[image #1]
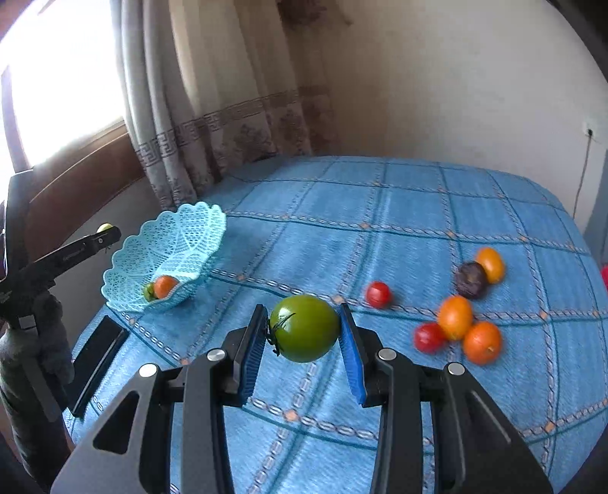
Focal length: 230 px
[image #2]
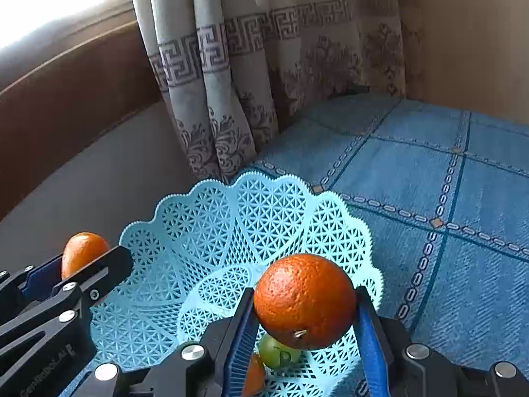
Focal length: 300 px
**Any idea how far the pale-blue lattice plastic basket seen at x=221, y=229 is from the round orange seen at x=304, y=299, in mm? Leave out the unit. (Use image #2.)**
183

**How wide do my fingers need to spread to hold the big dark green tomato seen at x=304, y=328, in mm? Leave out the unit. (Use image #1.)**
32

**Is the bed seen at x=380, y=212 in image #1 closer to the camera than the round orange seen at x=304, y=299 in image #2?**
no

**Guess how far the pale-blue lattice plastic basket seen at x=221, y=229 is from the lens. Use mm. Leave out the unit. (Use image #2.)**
264

